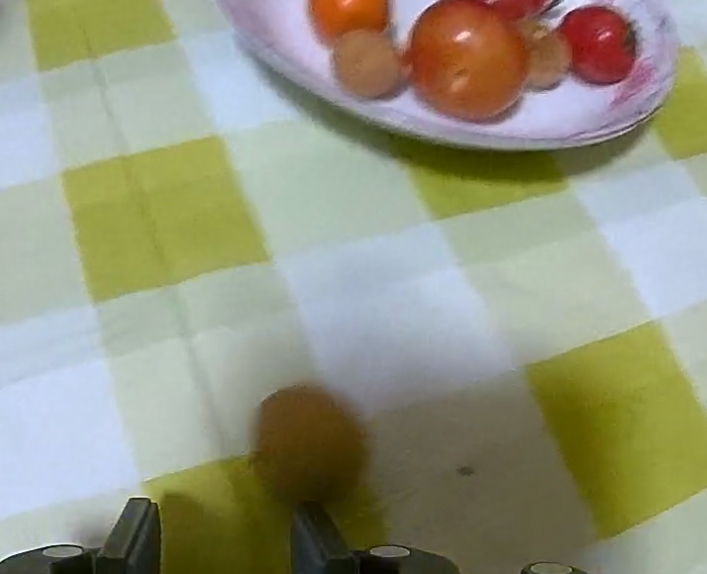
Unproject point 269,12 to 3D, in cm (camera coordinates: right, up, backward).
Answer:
(-3.0, 10.7, -27.5)

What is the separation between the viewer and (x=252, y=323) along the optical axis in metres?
0.21

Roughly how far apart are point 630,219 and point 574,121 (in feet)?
0.14

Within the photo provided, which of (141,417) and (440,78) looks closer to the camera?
(141,417)

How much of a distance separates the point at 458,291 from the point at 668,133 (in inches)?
5.33

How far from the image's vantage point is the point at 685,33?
1.076 feet

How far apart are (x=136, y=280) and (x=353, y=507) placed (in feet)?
0.31

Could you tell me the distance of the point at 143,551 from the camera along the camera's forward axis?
11.8 cm

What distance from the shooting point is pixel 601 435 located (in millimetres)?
211

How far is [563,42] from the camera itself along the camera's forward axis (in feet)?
0.89

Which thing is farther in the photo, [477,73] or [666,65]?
[666,65]

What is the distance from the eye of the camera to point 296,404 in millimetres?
195

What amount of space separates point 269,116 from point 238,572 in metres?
0.16

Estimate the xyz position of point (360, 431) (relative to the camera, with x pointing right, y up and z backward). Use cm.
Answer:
(0.2, -3.9, -19.8)

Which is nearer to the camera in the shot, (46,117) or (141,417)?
(141,417)

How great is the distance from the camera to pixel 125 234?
22.6 centimetres

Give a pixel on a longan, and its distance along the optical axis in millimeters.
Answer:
[310,442], 186 millimeters

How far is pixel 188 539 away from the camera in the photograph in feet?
0.57
